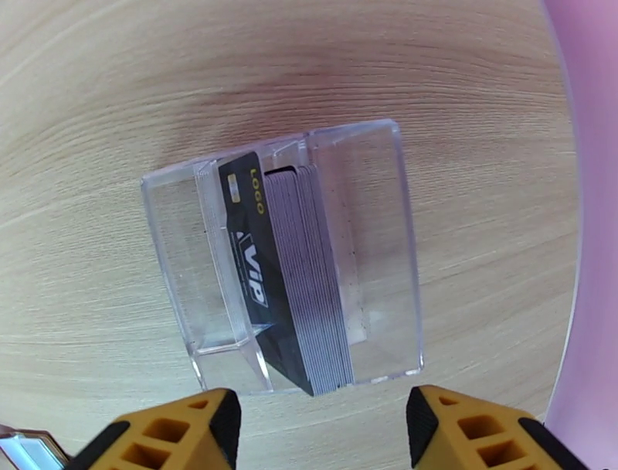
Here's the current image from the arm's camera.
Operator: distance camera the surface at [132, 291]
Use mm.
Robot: 164
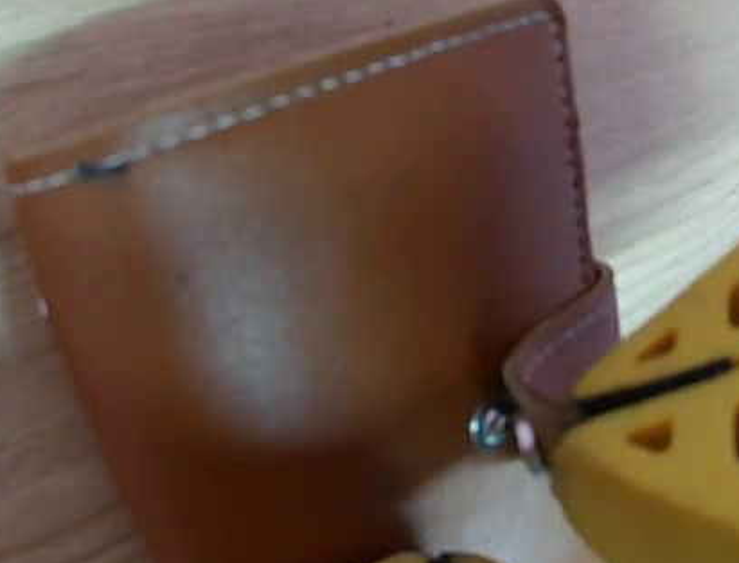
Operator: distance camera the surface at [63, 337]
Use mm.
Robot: 71
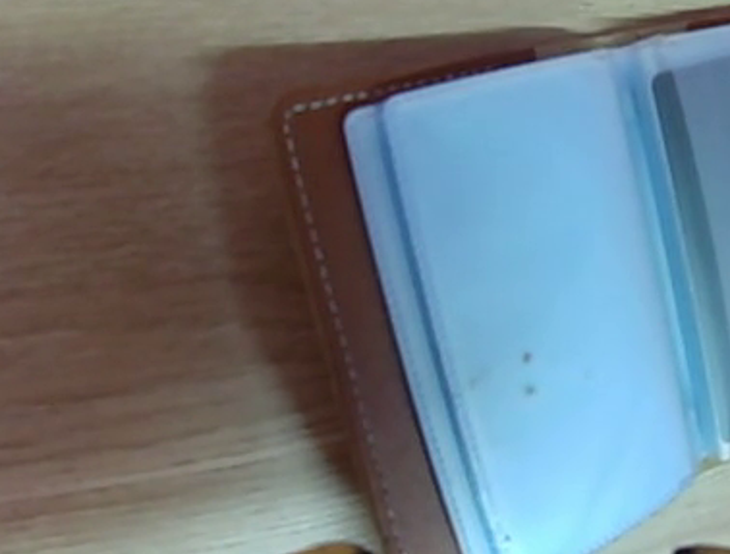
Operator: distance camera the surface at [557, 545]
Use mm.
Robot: 151
